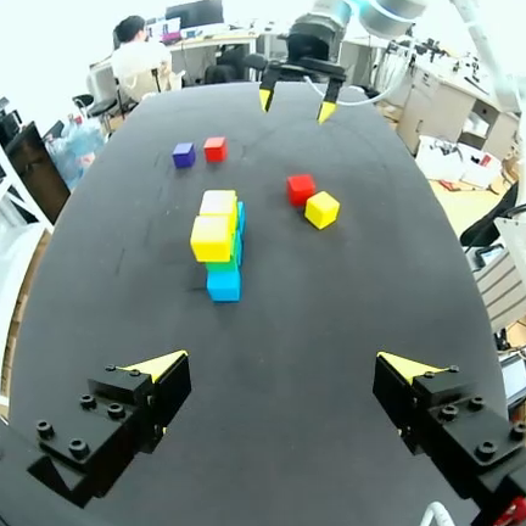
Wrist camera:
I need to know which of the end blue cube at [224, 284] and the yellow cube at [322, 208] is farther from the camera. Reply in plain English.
Of the end blue cube at [224, 284] and the yellow cube at [322, 208], the one farther from the camera is the yellow cube.
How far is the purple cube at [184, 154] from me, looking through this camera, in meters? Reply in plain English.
The range from the camera to the purple cube at [184, 154] is 0.375 m.
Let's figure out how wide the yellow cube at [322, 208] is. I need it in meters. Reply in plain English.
For the yellow cube at [322, 208], the width is 0.043 m.
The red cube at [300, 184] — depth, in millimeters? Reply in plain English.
The range from the camera to the red cube at [300, 184] is 338 mm.
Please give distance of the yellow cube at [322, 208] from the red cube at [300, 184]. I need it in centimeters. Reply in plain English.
The red cube at [300, 184] lies at a distance from the yellow cube at [322, 208] of about 5.3 cm.
